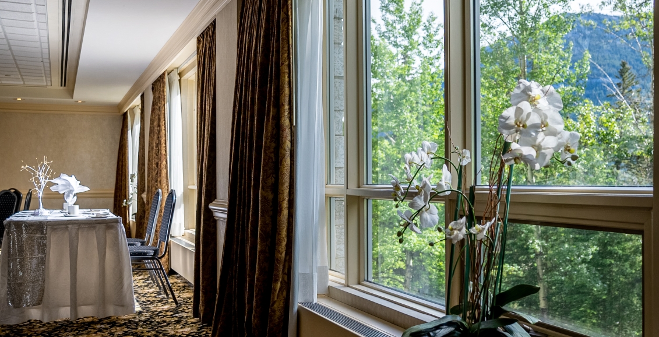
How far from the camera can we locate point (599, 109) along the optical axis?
1.63m

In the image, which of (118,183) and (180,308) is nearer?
(180,308)

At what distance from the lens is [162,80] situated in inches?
271

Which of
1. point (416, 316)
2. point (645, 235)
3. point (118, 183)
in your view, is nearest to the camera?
point (645, 235)

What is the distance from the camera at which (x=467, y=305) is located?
60.9 inches

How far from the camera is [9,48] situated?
6402 mm

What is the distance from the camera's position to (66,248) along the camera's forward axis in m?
4.32

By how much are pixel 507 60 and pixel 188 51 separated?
14.9 feet

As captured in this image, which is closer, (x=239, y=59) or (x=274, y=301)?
(x=274, y=301)

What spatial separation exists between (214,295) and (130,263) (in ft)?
2.65

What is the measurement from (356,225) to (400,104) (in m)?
0.72

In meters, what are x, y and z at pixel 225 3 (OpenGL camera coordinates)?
(-0.85, 1.35, -4.25)

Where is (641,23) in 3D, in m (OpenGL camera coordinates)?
(0.91, 0.42, -1.51)

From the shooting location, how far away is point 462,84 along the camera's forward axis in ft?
7.05

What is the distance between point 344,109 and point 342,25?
623 mm

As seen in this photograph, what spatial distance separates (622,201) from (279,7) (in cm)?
219

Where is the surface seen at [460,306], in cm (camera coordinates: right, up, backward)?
(40, -42, -160)

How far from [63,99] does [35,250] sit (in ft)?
21.3

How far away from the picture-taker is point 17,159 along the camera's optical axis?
34.7 ft

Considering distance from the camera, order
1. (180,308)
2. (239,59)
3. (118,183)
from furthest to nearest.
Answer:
(118,183) > (180,308) > (239,59)

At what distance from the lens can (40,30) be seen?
222 inches

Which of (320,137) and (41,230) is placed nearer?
(320,137)

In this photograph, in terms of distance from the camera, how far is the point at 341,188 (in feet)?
10.0
